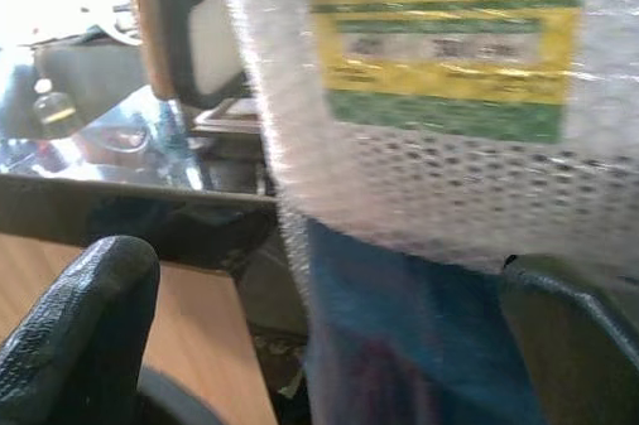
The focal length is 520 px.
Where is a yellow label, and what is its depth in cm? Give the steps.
Position in the image: (446, 11)
Opposite edges: (315, 27), (575, 27)
Size in pixels = 575 - 315 = 260 px
Real size ≈ 7.7 cm
Depth = focal length · real size / size in pixels = 520 · 7.7 / 260 = 15.4 cm
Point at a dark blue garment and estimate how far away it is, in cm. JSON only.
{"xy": [428, 423], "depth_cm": 29.0}
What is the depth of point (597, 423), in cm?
7.3
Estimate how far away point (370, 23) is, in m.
0.161
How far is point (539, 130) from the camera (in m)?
0.156
